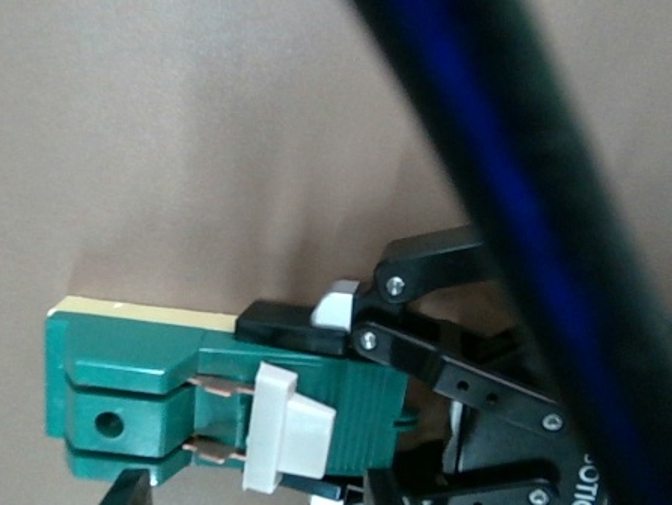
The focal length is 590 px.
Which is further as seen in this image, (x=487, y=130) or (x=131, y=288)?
(x=131, y=288)

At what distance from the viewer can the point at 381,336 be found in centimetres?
17.4

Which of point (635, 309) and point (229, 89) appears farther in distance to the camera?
point (229, 89)

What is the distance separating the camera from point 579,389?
0.164 metres

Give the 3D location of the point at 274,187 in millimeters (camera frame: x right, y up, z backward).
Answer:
(-21, 22, -197)

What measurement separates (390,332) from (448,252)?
2.9 cm

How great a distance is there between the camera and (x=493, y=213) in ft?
0.574

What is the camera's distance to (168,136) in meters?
0.191

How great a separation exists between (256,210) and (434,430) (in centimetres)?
10.1

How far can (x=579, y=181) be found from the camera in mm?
183

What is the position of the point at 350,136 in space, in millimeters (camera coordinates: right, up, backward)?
(4, 38, -195)

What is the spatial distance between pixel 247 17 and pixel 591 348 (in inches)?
5.54

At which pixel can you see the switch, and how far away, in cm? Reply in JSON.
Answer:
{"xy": [161, 395], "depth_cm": 16.7}

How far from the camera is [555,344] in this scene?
16.7cm

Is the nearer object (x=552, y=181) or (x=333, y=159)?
(x=552, y=181)

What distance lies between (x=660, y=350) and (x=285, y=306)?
0.109m

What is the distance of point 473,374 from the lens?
170 mm

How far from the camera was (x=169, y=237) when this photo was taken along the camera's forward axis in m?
0.198
